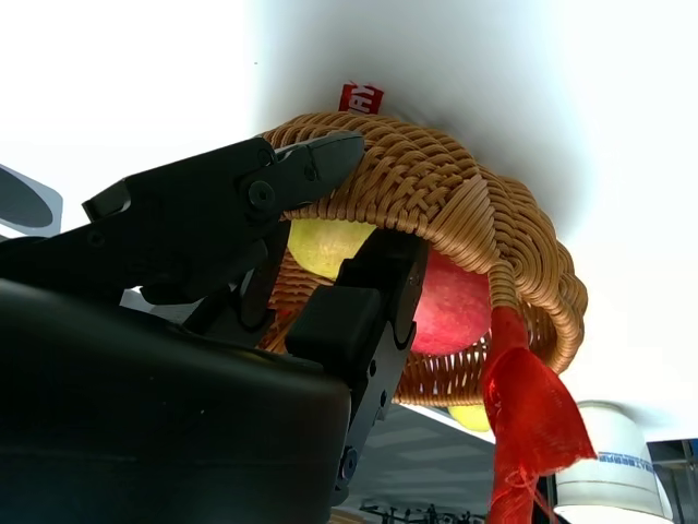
- camera depth of the spot at pixel x=534, y=26 (inches): 7
- camera depth of the spot at pixel x=596, y=247 (inches): 11
- camera depth of the spot at pixel x=570, y=234 (inches): 11
- camera depth of the spot at pixel x=430, y=121 (inches): 9
- camera depth of the spot at pixel x=139, y=144 (inches): 11
